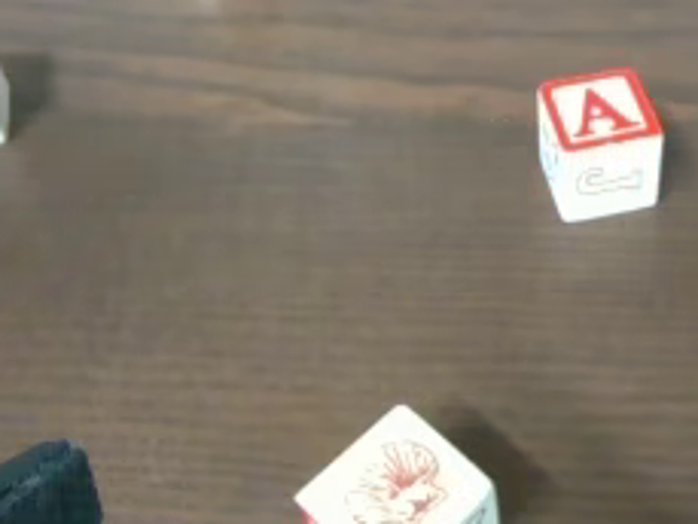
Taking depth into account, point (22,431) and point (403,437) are 108 millimeters apart.
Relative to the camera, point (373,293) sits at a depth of 284 millimeters.
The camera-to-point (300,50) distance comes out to 356 millimeters.
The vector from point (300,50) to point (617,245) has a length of 140 millimeters.
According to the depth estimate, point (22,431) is 278 millimeters from the camera.
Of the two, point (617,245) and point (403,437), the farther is point (617,245).
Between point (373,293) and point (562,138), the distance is 68 millimeters.
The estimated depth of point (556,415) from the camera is 251 millimeters.
